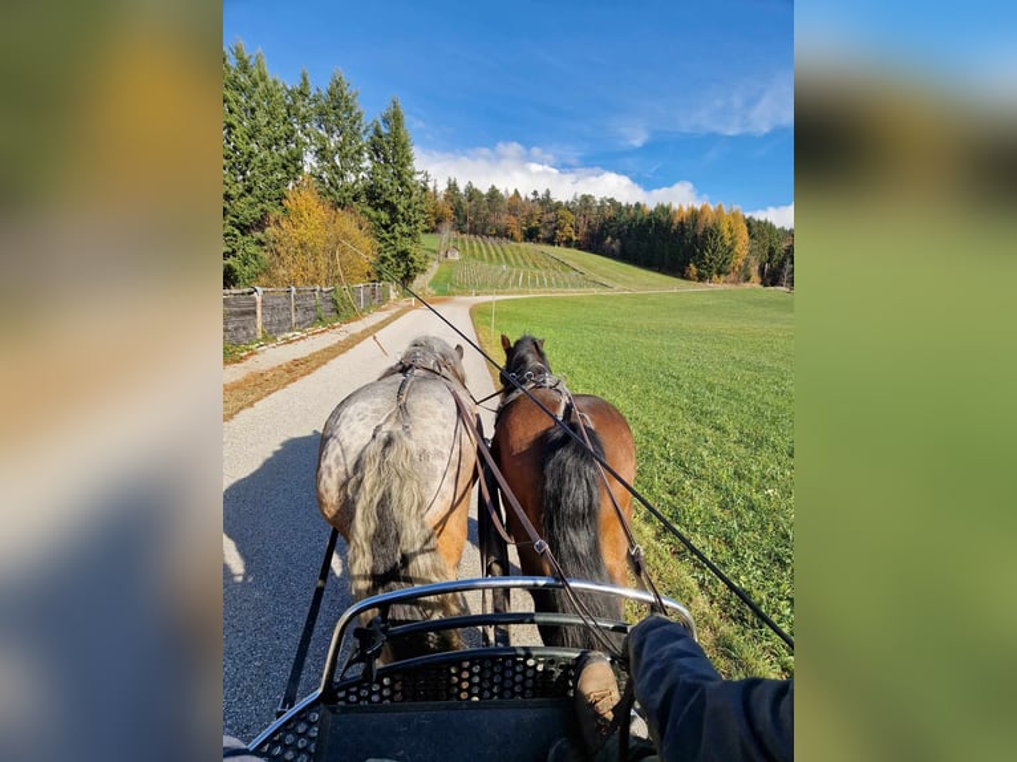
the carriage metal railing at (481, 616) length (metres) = 1.07
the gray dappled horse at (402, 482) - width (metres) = 0.64
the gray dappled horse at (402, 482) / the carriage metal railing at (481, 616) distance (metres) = 0.61
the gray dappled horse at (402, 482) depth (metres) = 2.10
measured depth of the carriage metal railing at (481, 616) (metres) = 1.72
